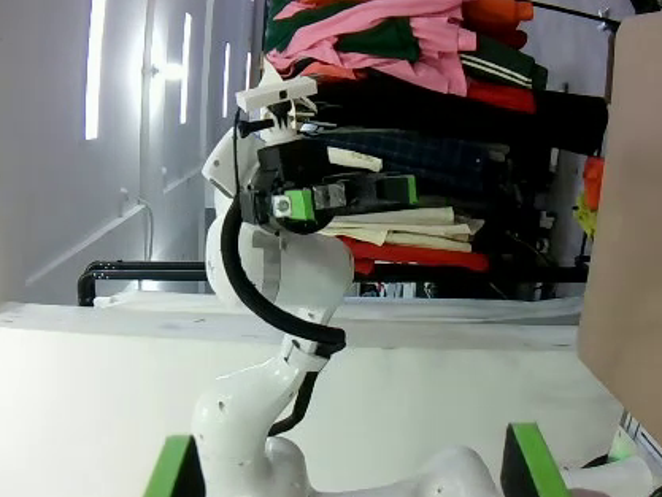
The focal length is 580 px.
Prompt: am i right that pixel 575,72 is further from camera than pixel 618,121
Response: Yes.

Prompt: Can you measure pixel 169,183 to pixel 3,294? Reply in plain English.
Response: approx 2.38 m

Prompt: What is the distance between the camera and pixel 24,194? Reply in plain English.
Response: The depth is 2.10 m.

